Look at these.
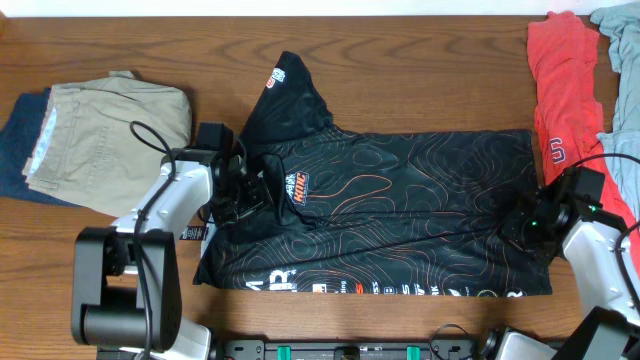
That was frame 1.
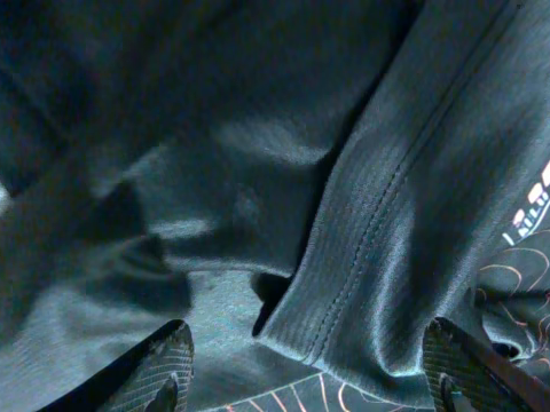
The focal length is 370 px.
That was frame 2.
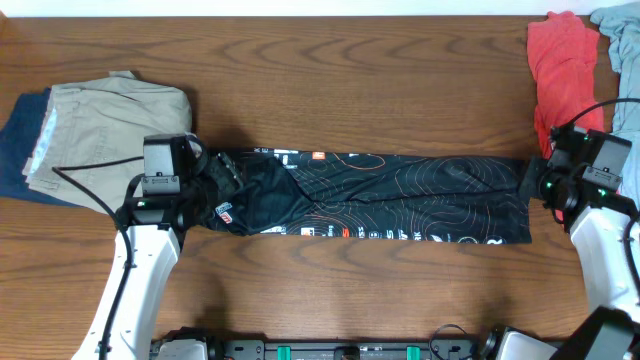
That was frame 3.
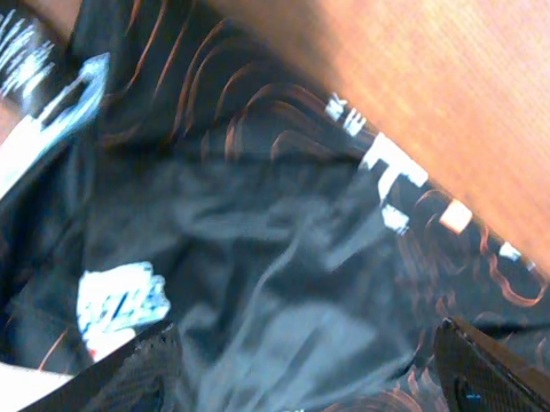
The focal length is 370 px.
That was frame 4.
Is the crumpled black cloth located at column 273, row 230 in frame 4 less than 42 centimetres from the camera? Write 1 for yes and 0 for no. 1
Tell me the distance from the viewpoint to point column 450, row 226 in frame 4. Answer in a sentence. Point column 450, row 226 in frame 4 sits about 27.0 centimetres away.
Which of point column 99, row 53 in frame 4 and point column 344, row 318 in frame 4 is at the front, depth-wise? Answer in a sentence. Point column 99, row 53 in frame 4 is closest.
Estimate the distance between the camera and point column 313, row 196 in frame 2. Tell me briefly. Maybe 9.6 centimetres.
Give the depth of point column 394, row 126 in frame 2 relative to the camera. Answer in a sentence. The depth is 8.7 centimetres.
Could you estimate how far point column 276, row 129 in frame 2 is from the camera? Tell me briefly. About 8.4 centimetres.
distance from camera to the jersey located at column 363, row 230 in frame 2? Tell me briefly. Estimated at 9.7 centimetres.
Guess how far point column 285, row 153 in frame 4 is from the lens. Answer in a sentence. It's 21.1 centimetres away.
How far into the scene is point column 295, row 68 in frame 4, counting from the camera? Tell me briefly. Maybe 20.8 centimetres.
